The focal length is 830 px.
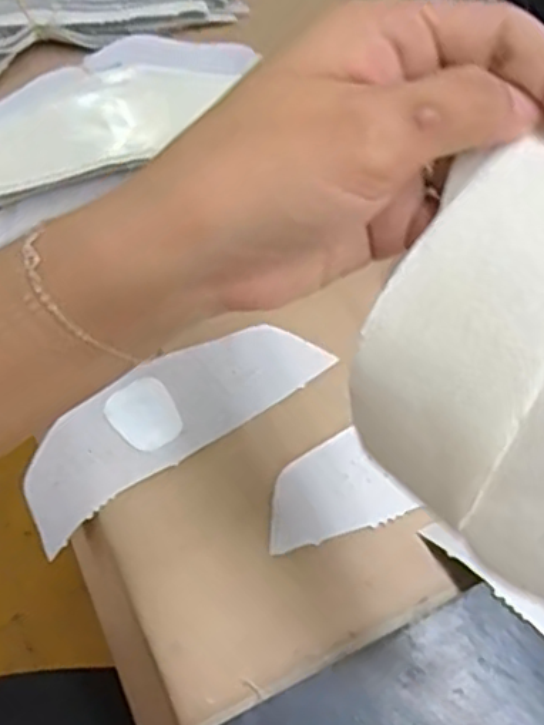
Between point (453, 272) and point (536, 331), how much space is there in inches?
1.10

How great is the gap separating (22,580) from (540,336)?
1.021 meters

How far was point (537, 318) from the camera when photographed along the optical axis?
8.77 inches

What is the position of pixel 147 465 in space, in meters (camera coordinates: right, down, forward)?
(-0.063, 0.052, 0.417)

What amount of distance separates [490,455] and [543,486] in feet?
0.061

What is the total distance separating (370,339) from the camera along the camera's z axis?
0.242 meters

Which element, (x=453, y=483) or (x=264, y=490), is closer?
(x=453, y=483)

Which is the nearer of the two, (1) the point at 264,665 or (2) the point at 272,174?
(2) the point at 272,174

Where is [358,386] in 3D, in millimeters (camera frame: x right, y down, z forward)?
(26, 8, 253)

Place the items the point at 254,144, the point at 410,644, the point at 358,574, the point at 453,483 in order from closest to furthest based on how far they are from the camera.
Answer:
the point at 254,144 → the point at 453,483 → the point at 410,644 → the point at 358,574

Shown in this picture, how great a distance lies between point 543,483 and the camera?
238 millimetres

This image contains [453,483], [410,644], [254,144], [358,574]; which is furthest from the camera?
[358,574]

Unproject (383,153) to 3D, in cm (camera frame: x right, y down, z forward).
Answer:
(2.8, -5.2, 20.9)

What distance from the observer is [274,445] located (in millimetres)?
424

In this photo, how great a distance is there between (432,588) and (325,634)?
0.057m

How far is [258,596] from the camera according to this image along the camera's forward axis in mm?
394

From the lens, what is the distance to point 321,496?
0.413 metres

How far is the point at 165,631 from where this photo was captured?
38.3cm

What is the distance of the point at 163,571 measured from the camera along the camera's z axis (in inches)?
15.45

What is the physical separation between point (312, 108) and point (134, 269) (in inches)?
2.52

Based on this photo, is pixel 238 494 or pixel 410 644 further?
pixel 238 494

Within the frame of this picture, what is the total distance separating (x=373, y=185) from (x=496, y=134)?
0.041 metres

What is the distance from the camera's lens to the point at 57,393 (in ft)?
0.895
